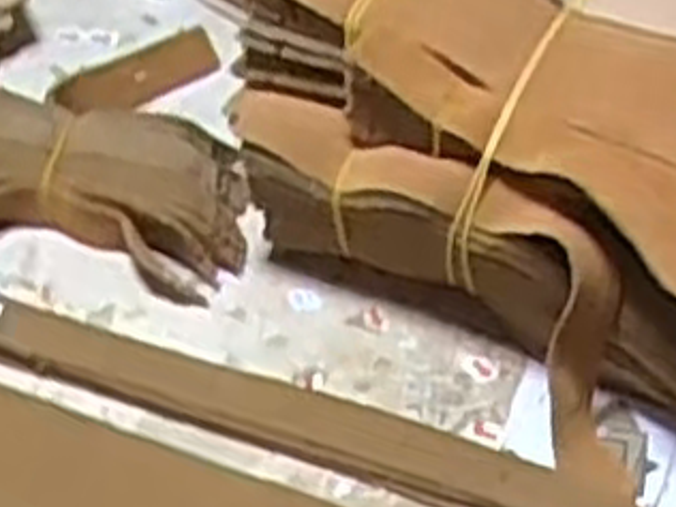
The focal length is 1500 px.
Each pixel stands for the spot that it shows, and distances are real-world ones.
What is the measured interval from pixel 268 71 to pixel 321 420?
11.0 cm

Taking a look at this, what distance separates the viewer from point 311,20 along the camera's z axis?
0.429 m

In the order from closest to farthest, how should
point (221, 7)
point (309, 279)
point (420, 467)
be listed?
point (420, 467), point (309, 279), point (221, 7)

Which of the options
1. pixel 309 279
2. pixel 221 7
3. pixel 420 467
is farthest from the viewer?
pixel 221 7

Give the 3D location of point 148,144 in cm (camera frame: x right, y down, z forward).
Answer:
(-5.8, -3.3, 47.0)

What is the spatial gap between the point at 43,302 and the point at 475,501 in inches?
5.70

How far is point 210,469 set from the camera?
15.59 inches

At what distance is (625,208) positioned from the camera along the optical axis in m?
0.368

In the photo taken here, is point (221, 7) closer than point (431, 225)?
No

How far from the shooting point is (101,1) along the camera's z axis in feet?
1.803

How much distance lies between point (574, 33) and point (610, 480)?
0.124 meters

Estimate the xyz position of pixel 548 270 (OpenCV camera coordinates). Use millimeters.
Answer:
(55, 4, 393)

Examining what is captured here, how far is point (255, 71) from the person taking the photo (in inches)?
17.89

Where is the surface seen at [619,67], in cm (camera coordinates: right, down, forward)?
(7.5, -4.9, 40.2)

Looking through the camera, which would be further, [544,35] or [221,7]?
[221,7]

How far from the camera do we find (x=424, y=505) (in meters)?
0.394

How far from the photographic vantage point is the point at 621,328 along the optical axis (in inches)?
15.54

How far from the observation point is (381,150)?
415 millimetres

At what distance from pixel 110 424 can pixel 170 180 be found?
0.083 m

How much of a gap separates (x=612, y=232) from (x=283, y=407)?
10.3 centimetres

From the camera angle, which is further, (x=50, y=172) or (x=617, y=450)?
(x=50, y=172)

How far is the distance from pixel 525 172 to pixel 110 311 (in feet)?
0.436

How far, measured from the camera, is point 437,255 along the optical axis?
0.419 meters
